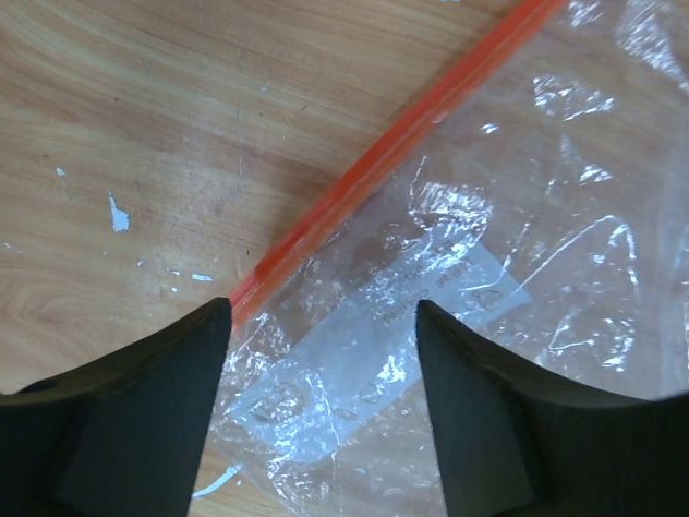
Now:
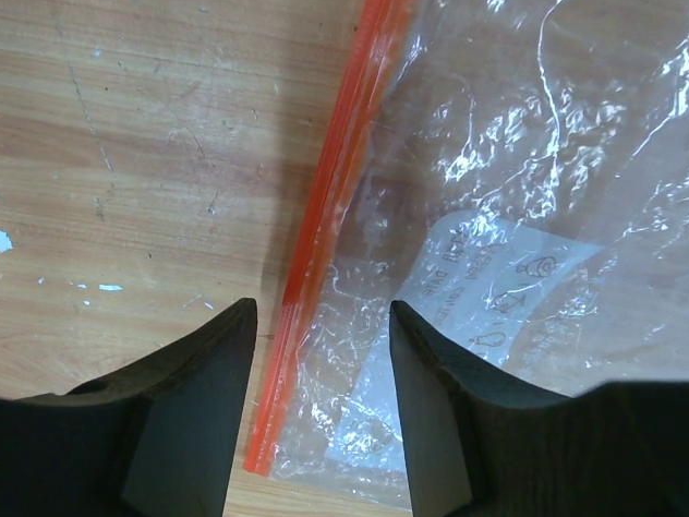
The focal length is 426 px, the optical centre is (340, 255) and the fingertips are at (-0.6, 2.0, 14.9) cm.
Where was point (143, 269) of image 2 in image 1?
[237, 265]
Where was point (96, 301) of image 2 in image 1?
[183, 289]
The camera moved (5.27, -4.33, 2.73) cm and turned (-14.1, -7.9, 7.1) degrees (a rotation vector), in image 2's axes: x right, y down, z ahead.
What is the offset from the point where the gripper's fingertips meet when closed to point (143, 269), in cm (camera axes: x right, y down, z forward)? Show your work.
Match in image 1: (237, 265)
Lens distortion: small
Corrected for the turn = (237, 265) rotated by (14.1, 7.9, -7.1) degrees = (292, 169)
Disparity in x = 292 - 143 = 149 px
Pixels from centre = 292 - 340 = -48 px
Depth = (focal length * move right - pixels from centre * move ahead) / disparity = (426 * 5.27 - (-48) * 2.73) / 149 = (2245.02 - (-131.04)) / 149 = 2376.06 / 149 = 15.9 cm
Right of the camera = (x - centre x) * depth / focal length = (143 - 340) * 15.9 / 426 = -7.4 cm
Down from the camera = (y - centre y) * depth / focal length = (269 - 255) * 15.9 / 426 = 0.5 cm
Offset = (right, down, depth) - fingertips = (-7.4, 0.5, 15.9) - (-0.6, 2.0, 14.9) = (-6.8, -1.5, 1.0) cm
If I closed now, would that point be between the fingertips? no
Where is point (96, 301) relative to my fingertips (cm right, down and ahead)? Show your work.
Match in image 1: (183, 289)
Lens distortion: small
Corrected for the turn = (183, 289) rotated by (14.1, 7.9, -7.1) degrees = (245, 199)
Disparity in x = 245 - 96 = 149 px
Pixels from centre = 245 - 340 = -95 px
Depth = (focal length * move right - pixels from centre * move ahead) / disparity = (426 * 5.27 - (-95) * 2.73) / 149 = (2245.02 - (-259.35)) / 149 = 2504.37 / 149 = 16.8 cm
Right of the camera = (x - centre x) * depth / focal length = (96 - 340) * 16.8 / 426 = -9.6 cm
Down from the camera = (y - centre y) * depth / focal length = (301 - 255) * 16.8 / 426 = 1.8 cm
Offset = (right, down, depth) - fingertips = (-9.6, 1.8, 16.8) - (-0.6, 2.0, 14.9) = (-9.0, -0.2, 1.9) cm
If I closed now, would that point be between the fingertips? no
